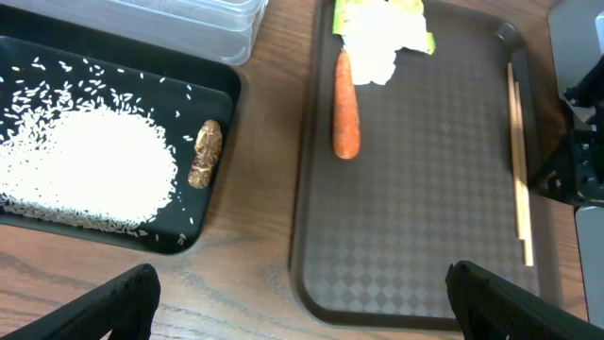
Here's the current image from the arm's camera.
The black tray near (36, 36), compared to the chopstick near (519, 152), appears on the left side in the image.
In the image, the sideways direction away from the orange carrot near (346, 128) for the gripper is left.
The vertical direction in the image that takes the gripper away from the black tray near (36, 36) is down.
The way the black tray near (36, 36) must go, vertically in the frame, to land at the chopstick near (519, 152) is down.
